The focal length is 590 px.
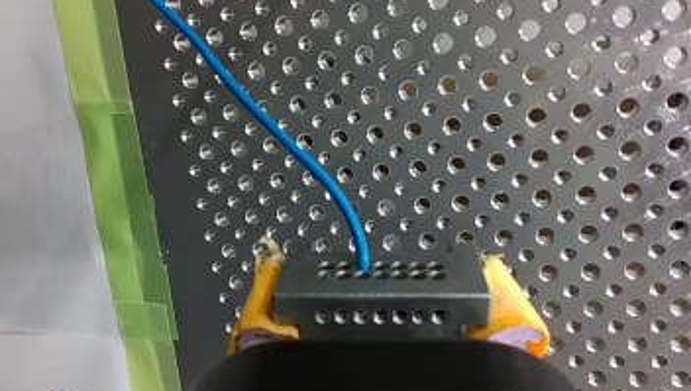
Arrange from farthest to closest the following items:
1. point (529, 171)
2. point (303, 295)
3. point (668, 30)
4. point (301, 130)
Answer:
point (301, 130), point (529, 171), point (668, 30), point (303, 295)

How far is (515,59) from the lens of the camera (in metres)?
0.275

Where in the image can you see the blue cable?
(275, 132)

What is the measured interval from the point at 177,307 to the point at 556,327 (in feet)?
0.743

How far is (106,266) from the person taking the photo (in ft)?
1.255

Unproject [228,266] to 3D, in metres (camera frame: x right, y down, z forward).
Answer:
(-0.069, 0.042, 0.355)

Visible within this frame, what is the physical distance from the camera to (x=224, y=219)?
0.351m

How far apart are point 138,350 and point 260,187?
15.1cm

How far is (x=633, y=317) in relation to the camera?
0.291 metres

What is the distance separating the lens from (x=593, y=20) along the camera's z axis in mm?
260

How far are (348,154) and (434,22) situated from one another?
0.261ft

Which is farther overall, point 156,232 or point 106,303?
point 106,303

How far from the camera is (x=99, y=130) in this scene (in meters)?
0.356

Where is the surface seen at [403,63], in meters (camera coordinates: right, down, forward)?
(0.029, -0.065, 0.291)

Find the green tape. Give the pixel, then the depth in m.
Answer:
[99,95], 0.349 m

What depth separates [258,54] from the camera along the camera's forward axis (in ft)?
1.024

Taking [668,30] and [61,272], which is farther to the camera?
[61,272]

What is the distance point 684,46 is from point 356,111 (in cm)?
15.2

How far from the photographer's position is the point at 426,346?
0.083 meters

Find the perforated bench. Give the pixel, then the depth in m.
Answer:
[591, 144], 0.275 m

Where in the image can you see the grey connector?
[381, 309]
